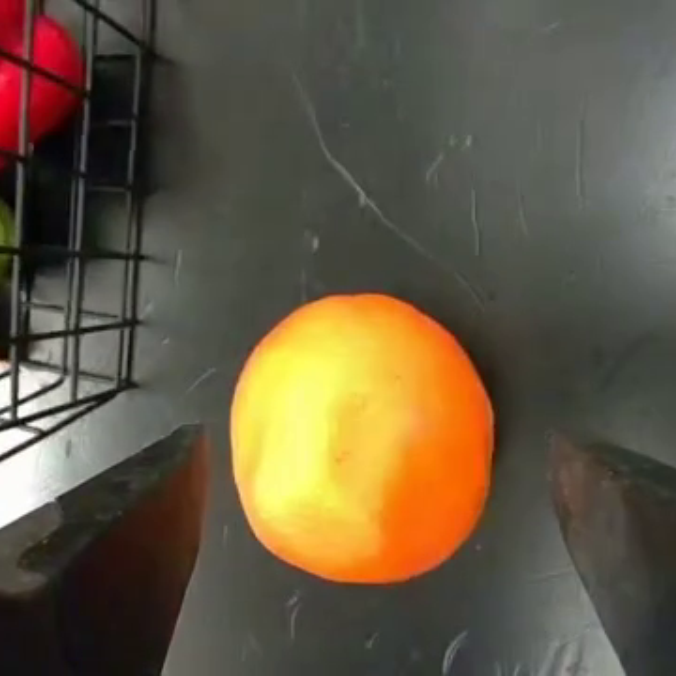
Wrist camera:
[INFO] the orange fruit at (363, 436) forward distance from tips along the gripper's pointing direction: 0.6 in
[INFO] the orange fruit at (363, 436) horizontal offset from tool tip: left: 0.1 in
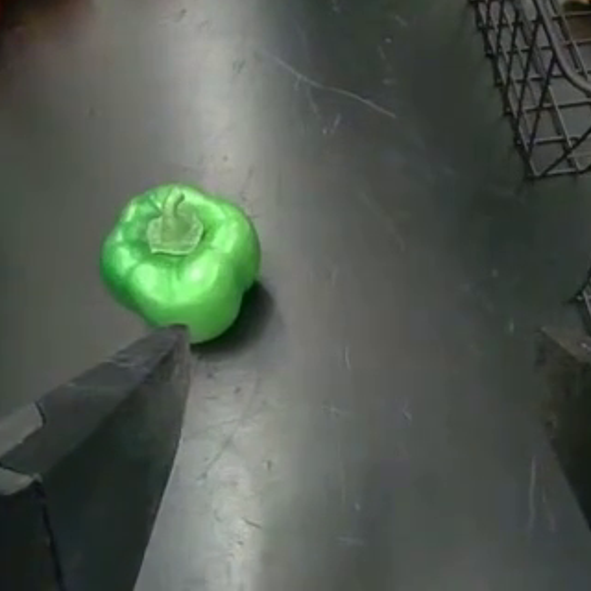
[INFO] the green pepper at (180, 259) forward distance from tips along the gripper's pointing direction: 6.6 in
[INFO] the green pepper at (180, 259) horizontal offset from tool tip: left: 3.0 in
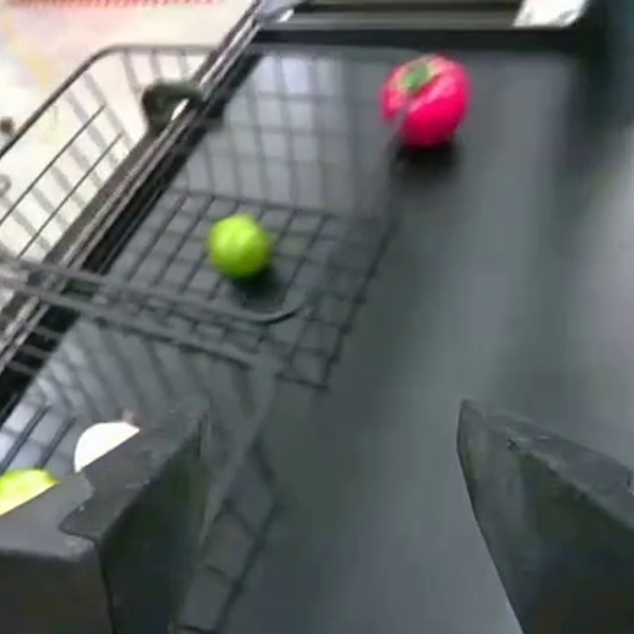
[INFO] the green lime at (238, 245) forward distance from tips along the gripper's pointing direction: 12.5 in
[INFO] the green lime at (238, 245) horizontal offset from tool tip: left: 1.8 in
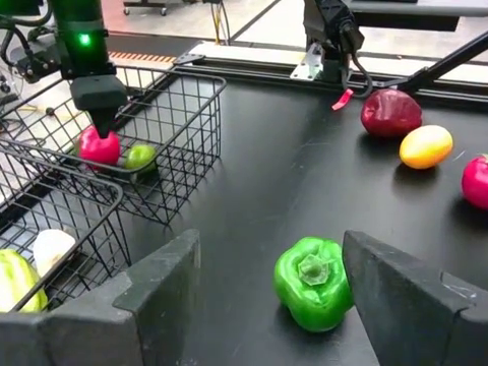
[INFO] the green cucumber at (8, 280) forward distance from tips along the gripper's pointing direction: 7.8 in
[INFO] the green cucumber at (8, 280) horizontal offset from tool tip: left: 10.4 in
